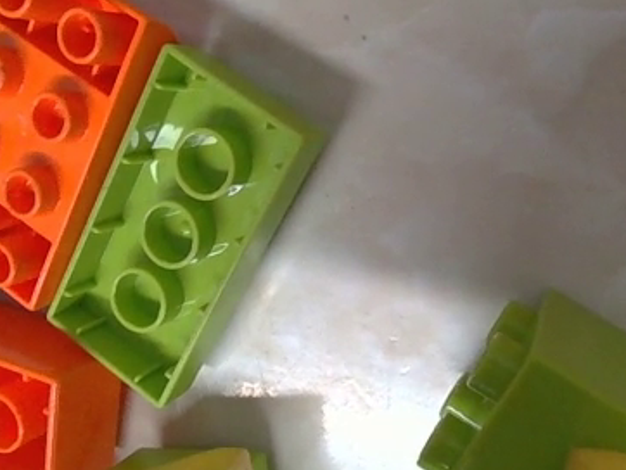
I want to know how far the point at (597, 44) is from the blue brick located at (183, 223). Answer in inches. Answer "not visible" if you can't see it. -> not visible
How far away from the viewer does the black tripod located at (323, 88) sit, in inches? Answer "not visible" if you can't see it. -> not visible
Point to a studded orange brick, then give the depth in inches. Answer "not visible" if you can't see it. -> (35, 140), 5.2 inches
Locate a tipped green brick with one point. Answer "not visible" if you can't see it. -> (536, 434)
